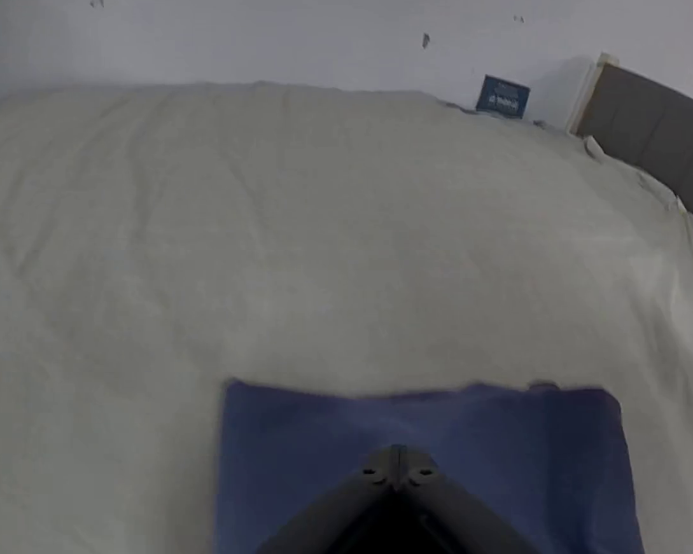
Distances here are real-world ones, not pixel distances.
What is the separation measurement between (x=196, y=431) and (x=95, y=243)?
21.6cm

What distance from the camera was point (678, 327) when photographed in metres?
0.310

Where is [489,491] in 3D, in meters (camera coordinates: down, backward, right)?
(0.123, -0.171, 0.078)

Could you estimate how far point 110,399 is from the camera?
0.620ft

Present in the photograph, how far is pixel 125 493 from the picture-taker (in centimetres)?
15.0

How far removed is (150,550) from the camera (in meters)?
0.131

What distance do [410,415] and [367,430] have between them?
29mm

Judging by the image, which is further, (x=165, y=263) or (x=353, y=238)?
(x=353, y=238)

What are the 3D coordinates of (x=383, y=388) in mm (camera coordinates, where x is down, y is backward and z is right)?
(73, -229, 23)

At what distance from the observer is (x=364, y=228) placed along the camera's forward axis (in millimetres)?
363

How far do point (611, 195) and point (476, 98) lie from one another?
62.7 centimetres

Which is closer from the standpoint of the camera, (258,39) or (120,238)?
(120,238)

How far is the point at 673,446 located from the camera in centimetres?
19.8

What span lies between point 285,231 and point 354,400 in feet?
0.611

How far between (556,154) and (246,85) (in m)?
0.783

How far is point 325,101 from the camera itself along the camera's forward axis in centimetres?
74.7

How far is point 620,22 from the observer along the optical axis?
0.812 metres

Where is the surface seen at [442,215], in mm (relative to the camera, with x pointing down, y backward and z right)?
(-72, -405, 110)

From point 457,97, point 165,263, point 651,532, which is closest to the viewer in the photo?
point 651,532

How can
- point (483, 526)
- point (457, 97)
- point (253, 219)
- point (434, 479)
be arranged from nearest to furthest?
point (483, 526) < point (434, 479) < point (253, 219) < point (457, 97)

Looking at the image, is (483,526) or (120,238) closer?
(483,526)

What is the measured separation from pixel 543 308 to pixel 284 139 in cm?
42.2

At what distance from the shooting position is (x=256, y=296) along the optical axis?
0.274 metres
